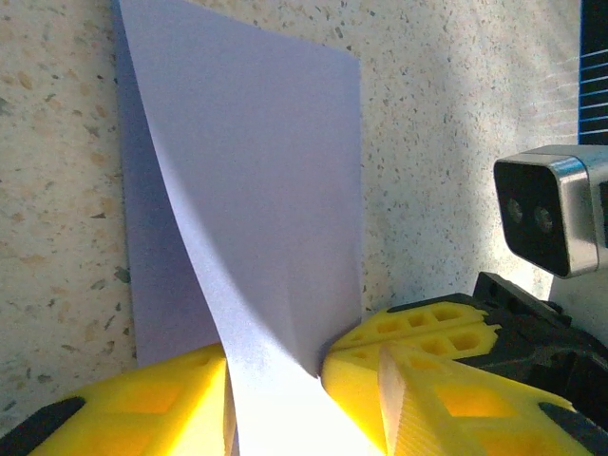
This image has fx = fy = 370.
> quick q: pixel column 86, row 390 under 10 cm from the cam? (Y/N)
Y.
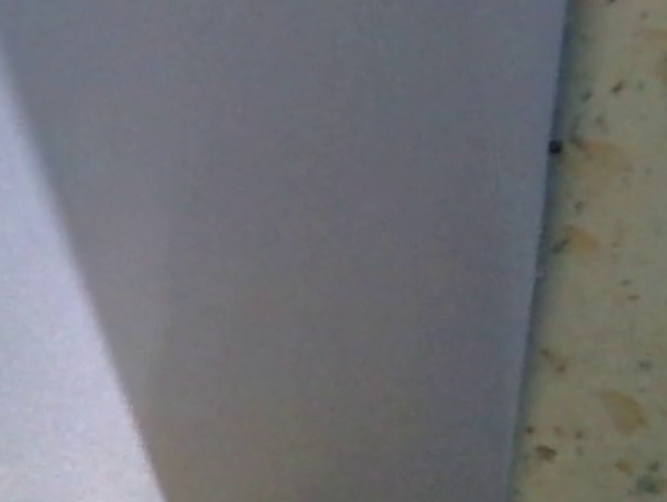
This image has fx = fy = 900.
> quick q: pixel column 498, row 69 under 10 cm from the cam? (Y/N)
Y.
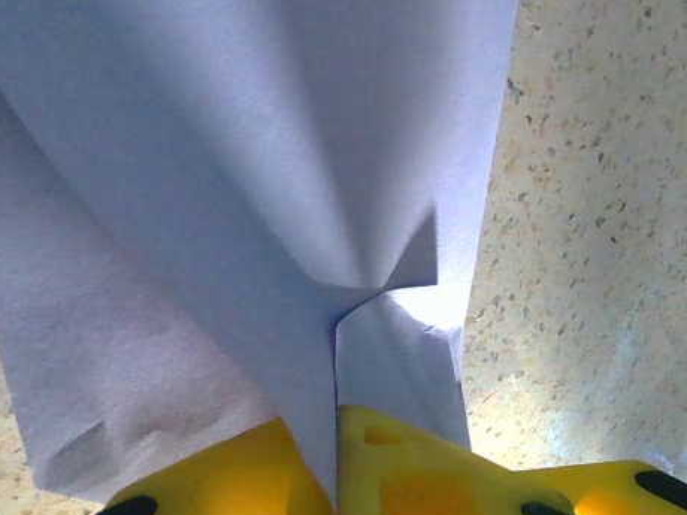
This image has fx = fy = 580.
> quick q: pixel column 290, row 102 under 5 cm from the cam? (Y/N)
N.
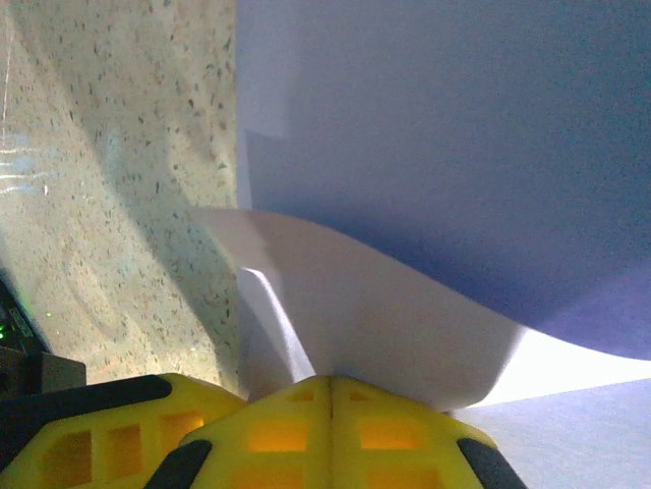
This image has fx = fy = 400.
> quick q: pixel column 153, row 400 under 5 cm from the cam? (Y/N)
N.
